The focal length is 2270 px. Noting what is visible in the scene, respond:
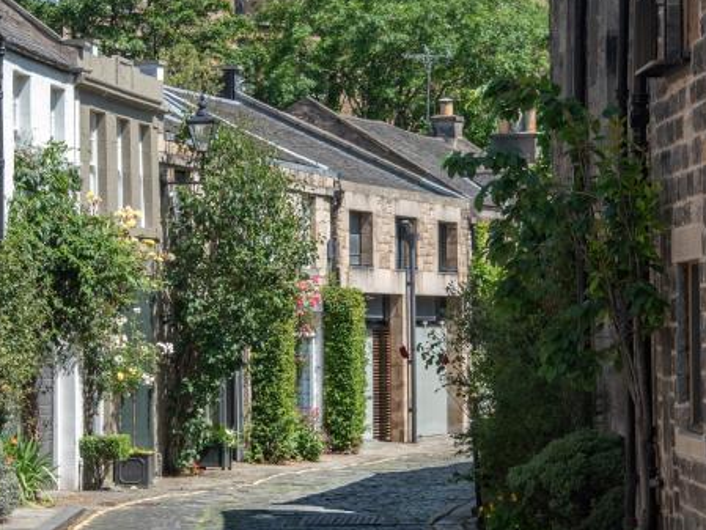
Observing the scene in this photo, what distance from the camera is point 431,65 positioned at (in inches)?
2773

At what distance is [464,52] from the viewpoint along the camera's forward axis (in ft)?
234

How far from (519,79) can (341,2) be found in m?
51.3

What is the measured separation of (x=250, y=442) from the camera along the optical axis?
136ft

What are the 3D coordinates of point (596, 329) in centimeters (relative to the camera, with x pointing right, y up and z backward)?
(227, -60, -2115)

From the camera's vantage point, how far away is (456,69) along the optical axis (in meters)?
71.5

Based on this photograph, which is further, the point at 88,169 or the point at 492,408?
the point at 88,169

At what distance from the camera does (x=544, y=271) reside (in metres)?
20.3

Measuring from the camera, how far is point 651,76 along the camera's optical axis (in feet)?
61.0

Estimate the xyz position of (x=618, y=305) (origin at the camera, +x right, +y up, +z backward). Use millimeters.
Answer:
(2252, -346, -19230)

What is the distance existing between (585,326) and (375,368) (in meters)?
31.3

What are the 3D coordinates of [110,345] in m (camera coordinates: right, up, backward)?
(-3.48, -1.15, -32.73)

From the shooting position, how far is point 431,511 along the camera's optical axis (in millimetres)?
28818

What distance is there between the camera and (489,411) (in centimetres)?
2656

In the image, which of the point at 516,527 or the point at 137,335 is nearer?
the point at 516,527

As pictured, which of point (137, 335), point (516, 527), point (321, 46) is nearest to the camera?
point (516, 527)

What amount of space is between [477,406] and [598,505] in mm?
5984

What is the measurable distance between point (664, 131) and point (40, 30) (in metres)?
18.6

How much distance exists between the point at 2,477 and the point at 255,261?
12.4 metres

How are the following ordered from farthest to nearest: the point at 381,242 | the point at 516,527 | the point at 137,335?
the point at 381,242 > the point at 137,335 > the point at 516,527

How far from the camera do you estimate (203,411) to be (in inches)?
1531

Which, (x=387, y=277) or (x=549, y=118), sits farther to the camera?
(x=387, y=277)

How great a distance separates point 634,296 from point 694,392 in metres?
1.08
